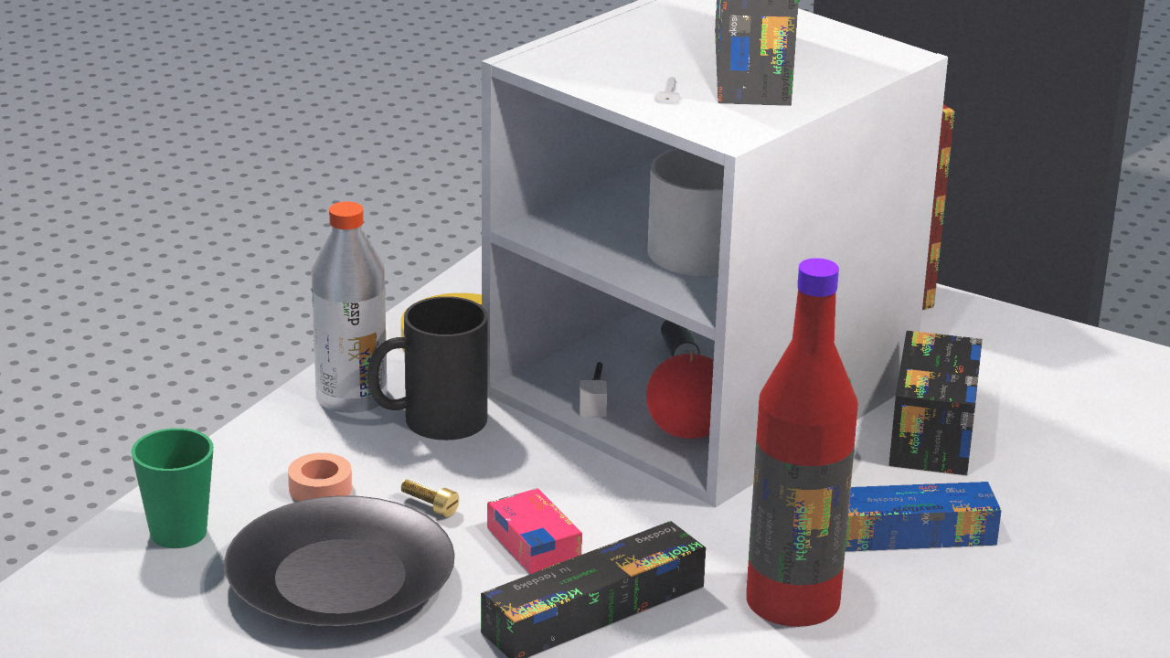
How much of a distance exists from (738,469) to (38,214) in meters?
2.50

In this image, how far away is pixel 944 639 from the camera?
6.177 ft

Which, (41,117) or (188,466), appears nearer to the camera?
(188,466)

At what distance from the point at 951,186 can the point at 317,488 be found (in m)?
1.94

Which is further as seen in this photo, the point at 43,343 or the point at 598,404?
the point at 43,343

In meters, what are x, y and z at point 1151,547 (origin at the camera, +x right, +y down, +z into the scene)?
(0.474, 0.183, 2.002)

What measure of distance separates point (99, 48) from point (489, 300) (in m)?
2.99

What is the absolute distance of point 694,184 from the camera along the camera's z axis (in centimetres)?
210.5

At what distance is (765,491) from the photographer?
185.0 centimetres

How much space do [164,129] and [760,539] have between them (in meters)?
2.93

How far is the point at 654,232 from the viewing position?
6.755ft

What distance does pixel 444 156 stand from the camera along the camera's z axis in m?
4.51

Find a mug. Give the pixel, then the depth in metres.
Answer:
(686, 213), 2.024 metres

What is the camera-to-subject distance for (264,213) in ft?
14.06

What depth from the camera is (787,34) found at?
1945mm

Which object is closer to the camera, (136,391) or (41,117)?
(136,391)

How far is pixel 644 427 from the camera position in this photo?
2135 millimetres

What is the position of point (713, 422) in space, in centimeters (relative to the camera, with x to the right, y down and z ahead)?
(10.8, 7.9, 200.6)
